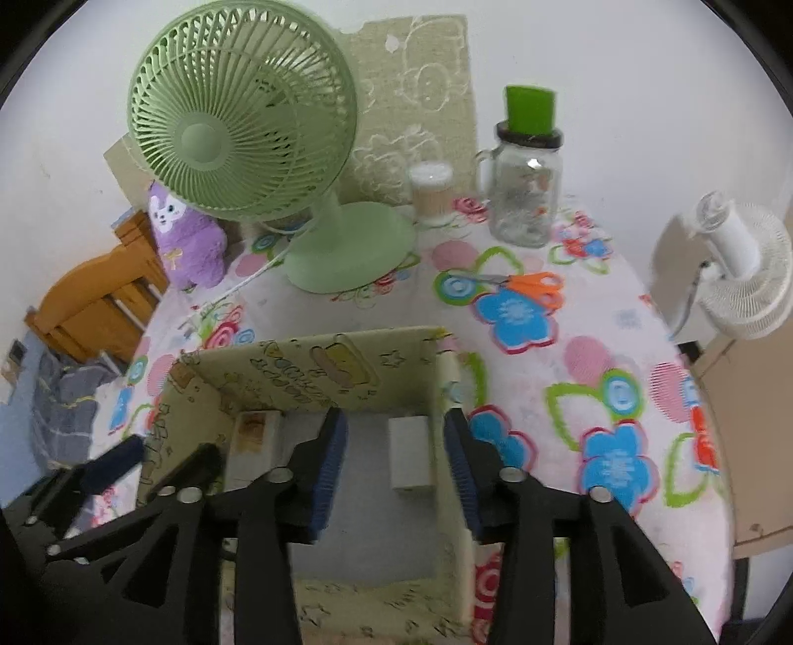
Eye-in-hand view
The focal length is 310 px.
Set the gripper width for the white charger block seen at (409,433): how wide is it? Answer: 2.5 cm
How far off is the white charger block seen at (409,433) from whoever took this picture? Answer: 18.4 cm
How far off is the green fan from whoever took this picture? Answer: 13.2 cm
